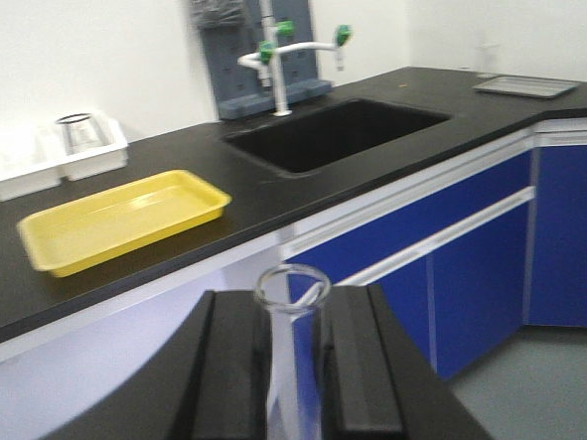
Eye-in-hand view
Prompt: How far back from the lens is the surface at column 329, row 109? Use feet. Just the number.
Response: 5.0

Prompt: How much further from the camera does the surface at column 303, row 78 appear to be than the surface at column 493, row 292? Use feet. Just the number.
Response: 0.8

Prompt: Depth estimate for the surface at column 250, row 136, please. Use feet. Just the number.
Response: 4.5

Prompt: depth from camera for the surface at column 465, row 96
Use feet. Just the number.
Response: 4.6

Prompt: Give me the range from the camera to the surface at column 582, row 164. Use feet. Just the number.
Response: 4.2

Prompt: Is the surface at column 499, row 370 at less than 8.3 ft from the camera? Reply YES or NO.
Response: YES

